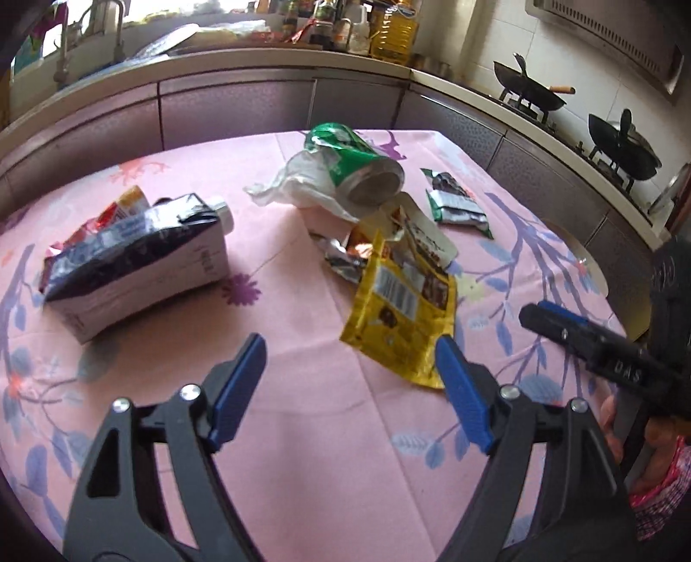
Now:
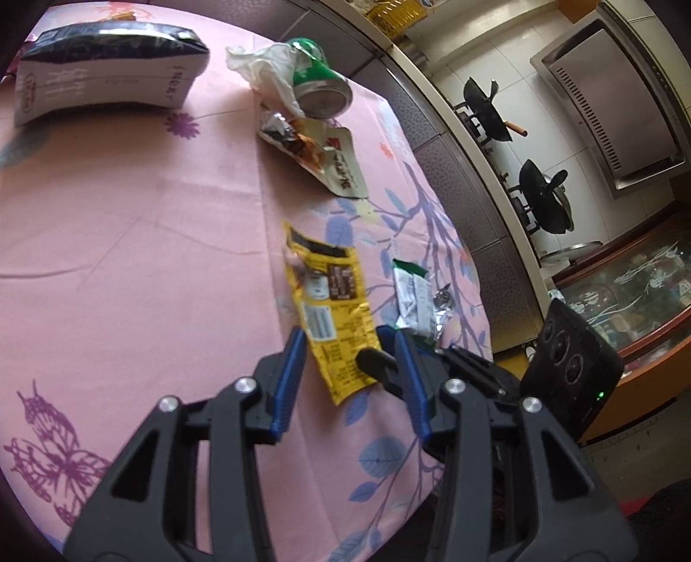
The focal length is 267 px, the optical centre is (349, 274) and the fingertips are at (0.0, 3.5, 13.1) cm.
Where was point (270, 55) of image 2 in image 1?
[294, 168]
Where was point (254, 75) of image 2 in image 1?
[289, 197]
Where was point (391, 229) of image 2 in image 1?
[501, 291]
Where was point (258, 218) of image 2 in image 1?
[352, 365]
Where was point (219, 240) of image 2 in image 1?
[319, 405]
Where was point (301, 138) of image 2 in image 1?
[367, 253]
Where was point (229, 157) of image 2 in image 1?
[301, 306]
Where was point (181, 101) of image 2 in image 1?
[226, 269]
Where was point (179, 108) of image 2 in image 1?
[229, 274]
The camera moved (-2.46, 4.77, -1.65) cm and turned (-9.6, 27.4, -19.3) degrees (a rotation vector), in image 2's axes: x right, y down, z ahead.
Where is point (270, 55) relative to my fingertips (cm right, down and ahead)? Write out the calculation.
In image 1: (294, 168)
Lens distortion: too large to triangulate
Depth by eye ≈ 15.1 cm
Right of the camera ≈ -6.3 cm
Down from the camera ≈ -17.3 cm
From the fingertips = (right, down, depth) − fingertips = (-6.3, -17.3, 15.1) − (0.0, 3.5, 13.1) = (-6.3, -20.8, 2.0) cm
Is that point where the fingertips would close? no
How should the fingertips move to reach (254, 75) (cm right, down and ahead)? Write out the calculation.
In image 1: (289, 197)
Lens distortion: too large to triangulate
Depth by eye ≈ 16.2 cm
Right of the camera ≈ -7.7 cm
Down from the camera ≈ -16.1 cm
From the fingertips = (right, down, depth) − fingertips = (-7.7, -16.1, 16.2) − (0.0, 3.5, 13.1) = (-7.7, -19.6, 3.1) cm
Is that point where the fingertips would close? no
